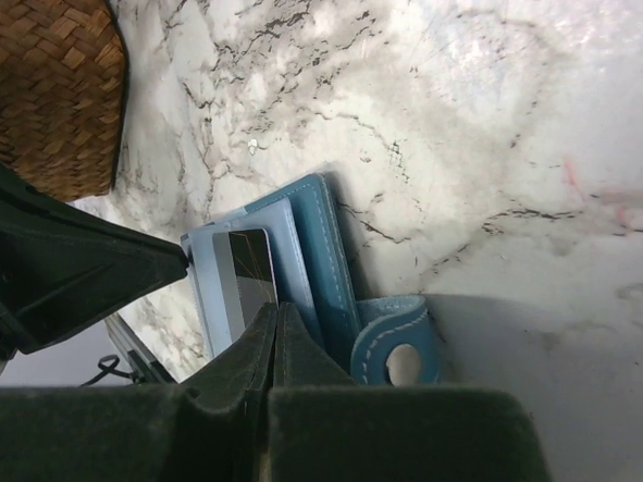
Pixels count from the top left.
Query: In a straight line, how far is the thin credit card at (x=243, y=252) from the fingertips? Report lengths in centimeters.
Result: 3.3
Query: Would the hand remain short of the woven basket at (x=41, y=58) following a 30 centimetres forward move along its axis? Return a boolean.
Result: false
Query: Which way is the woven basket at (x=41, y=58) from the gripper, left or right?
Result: left
